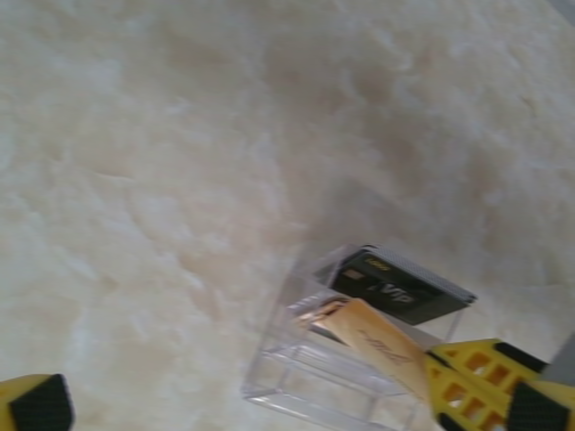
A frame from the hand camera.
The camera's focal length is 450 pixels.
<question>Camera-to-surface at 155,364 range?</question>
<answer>Approximately 28 centimeters.</answer>
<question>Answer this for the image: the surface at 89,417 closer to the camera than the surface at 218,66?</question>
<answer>Yep</answer>
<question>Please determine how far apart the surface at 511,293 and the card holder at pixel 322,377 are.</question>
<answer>About 21 centimeters, straight-line.</answer>
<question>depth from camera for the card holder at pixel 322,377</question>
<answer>Looks like 33 centimeters.</answer>
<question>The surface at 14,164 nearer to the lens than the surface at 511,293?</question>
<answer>Yep</answer>
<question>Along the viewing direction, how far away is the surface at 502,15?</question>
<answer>I'd estimate 44 centimeters.</answer>
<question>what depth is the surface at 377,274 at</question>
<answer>I'd say 28 centimeters.</answer>
